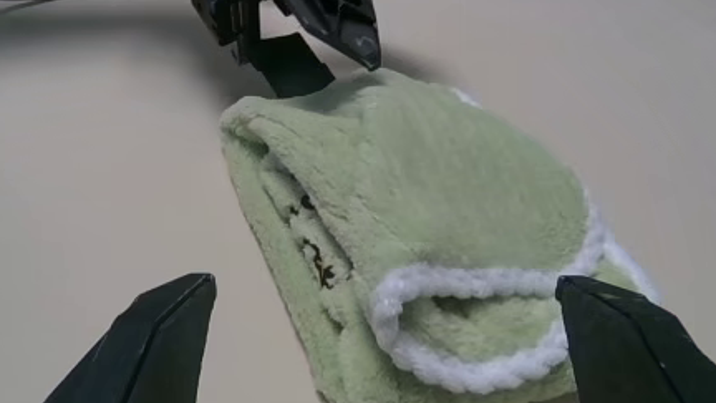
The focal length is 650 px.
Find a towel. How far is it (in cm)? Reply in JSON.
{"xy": [416, 226], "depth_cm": 21.4}
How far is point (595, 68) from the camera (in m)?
0.43
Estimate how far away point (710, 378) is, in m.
0.09
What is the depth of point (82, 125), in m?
0.30
